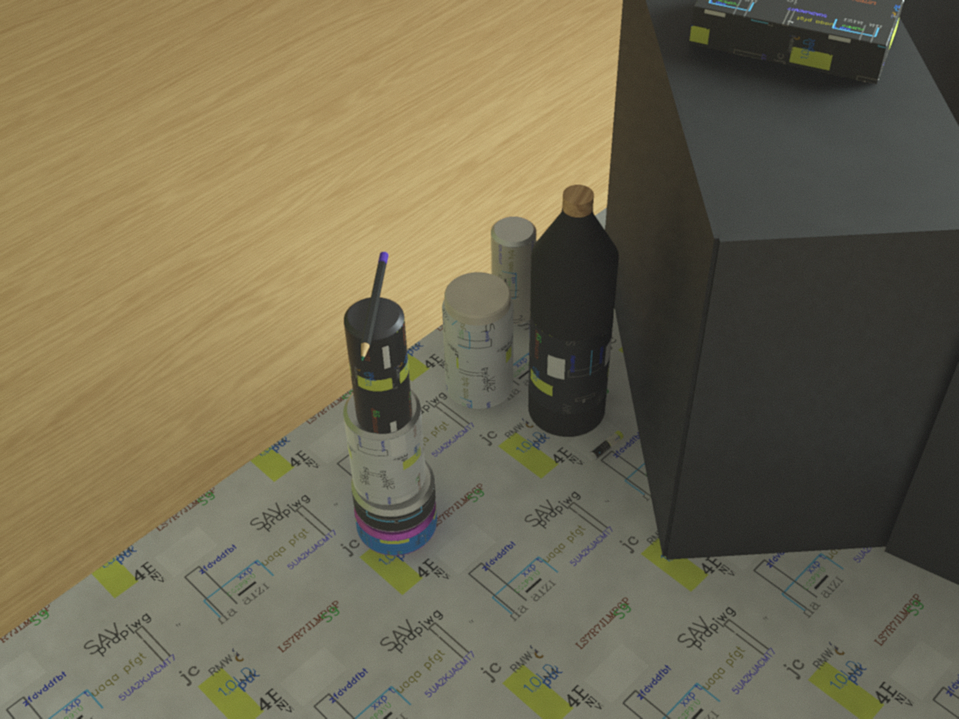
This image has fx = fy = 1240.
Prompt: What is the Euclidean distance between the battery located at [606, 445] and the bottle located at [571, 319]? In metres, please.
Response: ~0.18 meters

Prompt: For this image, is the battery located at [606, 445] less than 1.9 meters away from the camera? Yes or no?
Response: Yes

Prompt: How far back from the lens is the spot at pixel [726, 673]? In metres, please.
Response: ~1.18 meters

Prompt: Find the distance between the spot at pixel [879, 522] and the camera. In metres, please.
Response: ~1.24 meters

